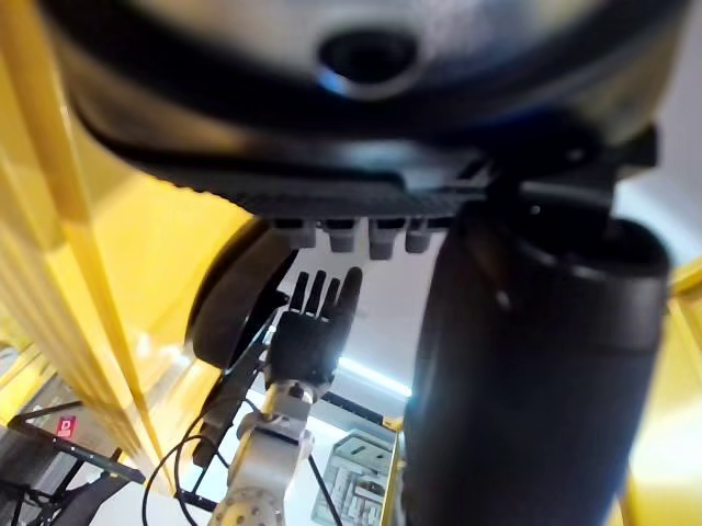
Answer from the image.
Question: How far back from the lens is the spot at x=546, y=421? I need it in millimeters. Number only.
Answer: 50

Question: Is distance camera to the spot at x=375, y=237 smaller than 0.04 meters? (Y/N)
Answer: N

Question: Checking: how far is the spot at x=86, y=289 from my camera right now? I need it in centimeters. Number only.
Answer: 12.0

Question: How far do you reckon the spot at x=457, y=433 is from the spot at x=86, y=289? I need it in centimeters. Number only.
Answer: 13.7

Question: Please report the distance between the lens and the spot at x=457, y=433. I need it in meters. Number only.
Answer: 0.061

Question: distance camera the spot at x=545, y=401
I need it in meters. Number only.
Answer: 0.049

